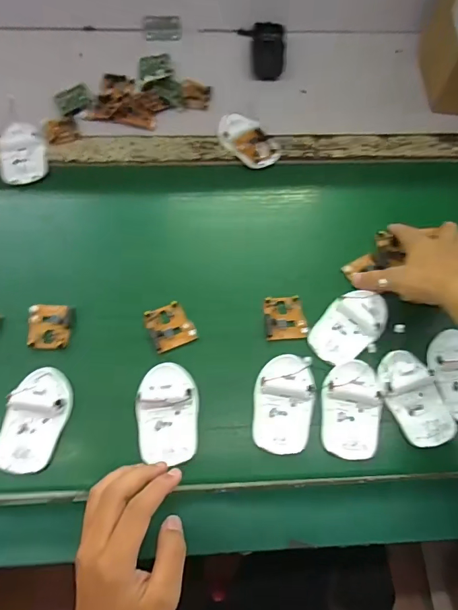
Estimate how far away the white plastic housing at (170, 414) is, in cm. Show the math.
Edges: (169, 362), (169, 467)
True size ~ 10.4 cm
Size in the image = 467 - 362 = 105 px
Focal length ~ 430 px
Distance = focal length * true size / size in the image = 430 * 10.4 / 105 = 42.6 cm
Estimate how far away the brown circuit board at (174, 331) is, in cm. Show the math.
Edges: (151, 340), (193, 324)
True size ~ 5.0 cm
Size in the image = sqrt((193 - 151)**2 + (340 - 324)**2) = 45 px
Distance = focal length * true size / size in the image = 430 * 5.0 / 45 = 47.8 cm
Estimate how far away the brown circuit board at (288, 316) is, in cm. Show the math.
Edges: (264, 321), (307, 322)
True size ~ 4.8 cm
Size in the image = sqrt((307 - 264)**2 + (322 - 321)**2) = 43 px
Distance = focal length * true size / size in the image = 430 * 4.8 / 43 = 48.0 cm
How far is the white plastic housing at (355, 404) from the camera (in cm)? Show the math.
Edges: (353, 360), (352, 461)
True size ~ 10.2 cm
Size in the image = sqrt((353 - 352)**2 + (461 - 360)**2) = 101 px
Distance = focal length * true size / size in the image = 430 * 10.2 / 101 = 43.4 cm
